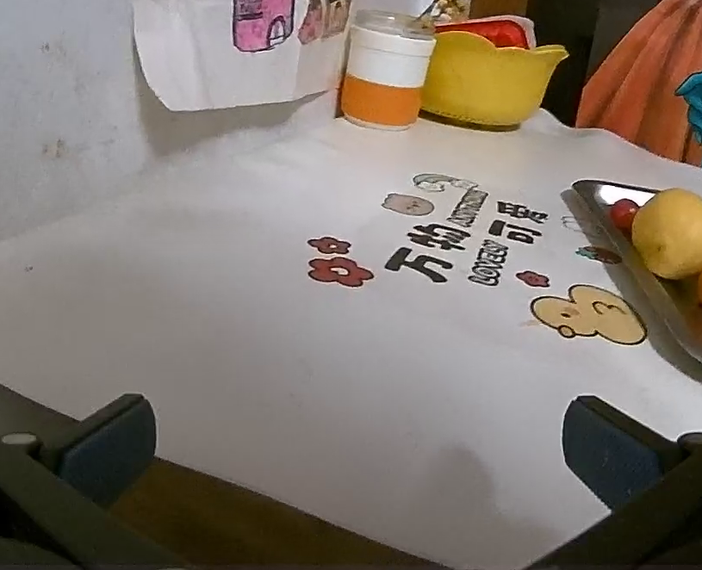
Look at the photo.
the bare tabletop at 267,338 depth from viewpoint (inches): 9.5
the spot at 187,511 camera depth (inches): 6.7
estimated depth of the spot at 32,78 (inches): 10.2
